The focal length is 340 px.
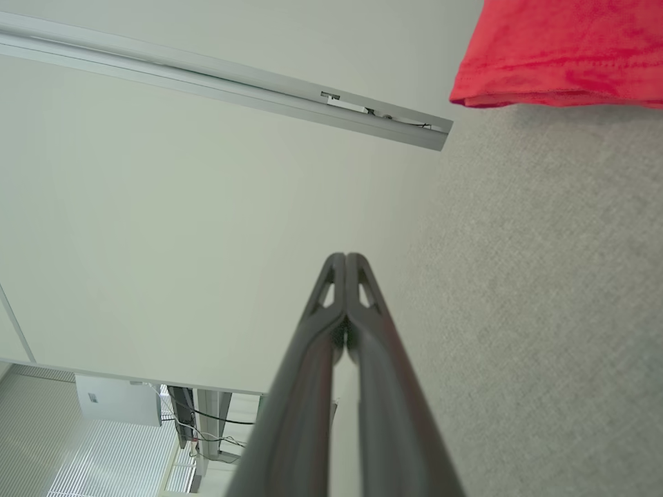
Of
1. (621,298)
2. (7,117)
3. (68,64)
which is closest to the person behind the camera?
(621,298)

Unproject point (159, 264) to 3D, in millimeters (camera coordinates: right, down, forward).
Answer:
(-436, 41, 881)

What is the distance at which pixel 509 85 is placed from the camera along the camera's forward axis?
16.2 centimetres

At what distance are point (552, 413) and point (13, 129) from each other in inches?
38.72

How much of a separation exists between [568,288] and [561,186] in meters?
0.06

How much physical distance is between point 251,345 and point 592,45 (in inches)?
41.35

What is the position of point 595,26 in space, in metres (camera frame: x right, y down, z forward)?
(0.106, -0.090, 0.126)

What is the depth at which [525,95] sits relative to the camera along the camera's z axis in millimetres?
159

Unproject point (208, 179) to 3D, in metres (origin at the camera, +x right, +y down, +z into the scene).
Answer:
(-0.263, -0.147, 0.737)

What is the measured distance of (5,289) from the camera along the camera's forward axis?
0.97 meters

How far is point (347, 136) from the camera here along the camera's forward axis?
2.181ft

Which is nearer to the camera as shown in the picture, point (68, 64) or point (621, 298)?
point (621, 298)

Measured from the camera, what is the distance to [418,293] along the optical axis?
339 millimetres

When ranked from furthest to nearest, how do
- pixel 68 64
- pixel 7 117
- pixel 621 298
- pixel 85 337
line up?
1. pixel 85 337
2. pixel 7 117
3. pixel 68 64
4. pixel 621 298

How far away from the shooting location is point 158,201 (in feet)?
2.54

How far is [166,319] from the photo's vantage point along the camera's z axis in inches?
39.20

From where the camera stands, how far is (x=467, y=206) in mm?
270

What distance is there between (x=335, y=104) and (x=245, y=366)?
851 mm

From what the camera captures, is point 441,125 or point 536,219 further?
point 441,125

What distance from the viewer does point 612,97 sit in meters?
0.12

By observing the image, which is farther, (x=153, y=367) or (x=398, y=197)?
(x=153, y=367)

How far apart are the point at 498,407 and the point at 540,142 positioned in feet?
0.52

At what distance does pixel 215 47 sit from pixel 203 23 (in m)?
0.04
